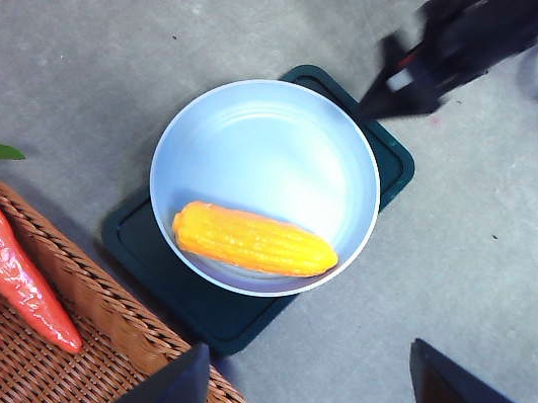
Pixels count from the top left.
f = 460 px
Of the brown wicker basket seen at (51, 395) and the bumpy orange-yellow corn seen at (254, 239), the object with the larger distance to the gripper's fingertips is the brown wicker basket.
Between the light-blue plate seen at (274, 141) and the smooth orange-red carrot seen at (19, 284), the one farther from the gripper's fingertips is the light-blue plate.
